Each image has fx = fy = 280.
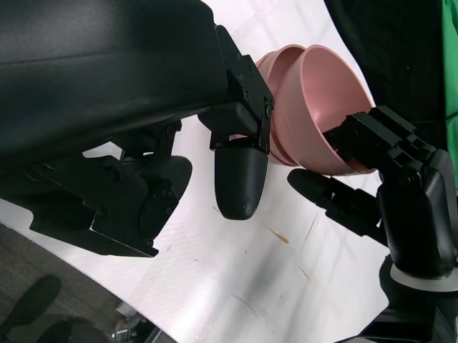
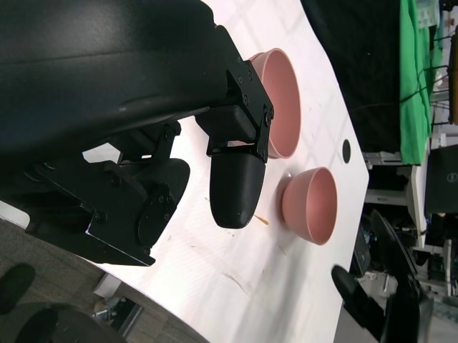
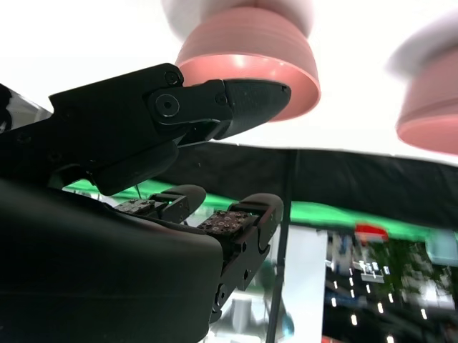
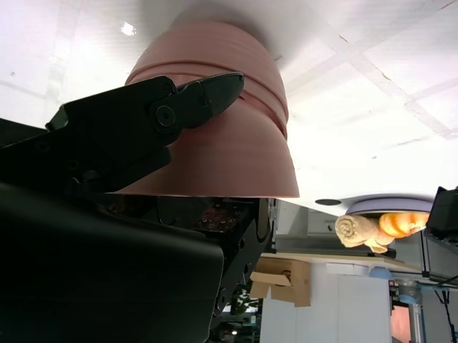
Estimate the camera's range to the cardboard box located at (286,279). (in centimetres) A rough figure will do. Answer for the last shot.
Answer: 197
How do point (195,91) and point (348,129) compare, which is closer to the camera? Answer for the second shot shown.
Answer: point (195,91)
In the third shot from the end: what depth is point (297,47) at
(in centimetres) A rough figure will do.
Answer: 50
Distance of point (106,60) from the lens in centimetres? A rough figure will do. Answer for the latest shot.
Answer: 26
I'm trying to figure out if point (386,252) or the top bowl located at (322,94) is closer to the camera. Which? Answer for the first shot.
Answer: top bowl located at (322,94)
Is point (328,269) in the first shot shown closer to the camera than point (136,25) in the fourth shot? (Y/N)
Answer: N
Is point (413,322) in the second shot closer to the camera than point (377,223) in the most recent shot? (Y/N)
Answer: Y
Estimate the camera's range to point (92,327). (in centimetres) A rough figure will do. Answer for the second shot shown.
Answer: 49
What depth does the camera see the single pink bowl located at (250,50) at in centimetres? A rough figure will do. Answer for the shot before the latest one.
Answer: 17
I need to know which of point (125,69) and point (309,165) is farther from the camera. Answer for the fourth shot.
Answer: point (309,165)
